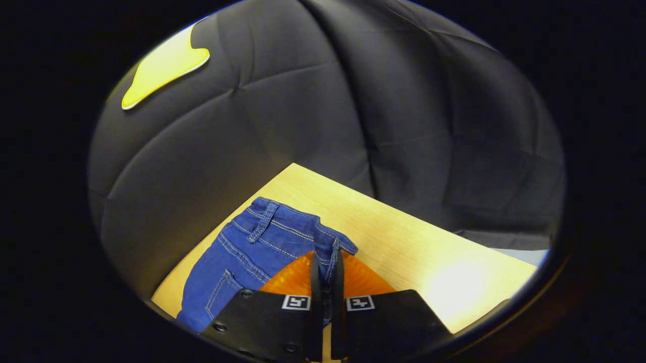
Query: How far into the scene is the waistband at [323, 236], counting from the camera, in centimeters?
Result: Roughly 16.3 cm
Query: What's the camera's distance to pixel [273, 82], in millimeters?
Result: Roughly 268 mm
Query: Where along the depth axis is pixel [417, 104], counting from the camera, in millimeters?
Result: Roughly 305 mm
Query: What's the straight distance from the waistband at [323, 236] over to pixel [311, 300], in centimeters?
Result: Roughly 10.3 cm
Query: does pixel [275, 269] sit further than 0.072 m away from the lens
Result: Yes
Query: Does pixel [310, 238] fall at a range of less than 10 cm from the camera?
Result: No
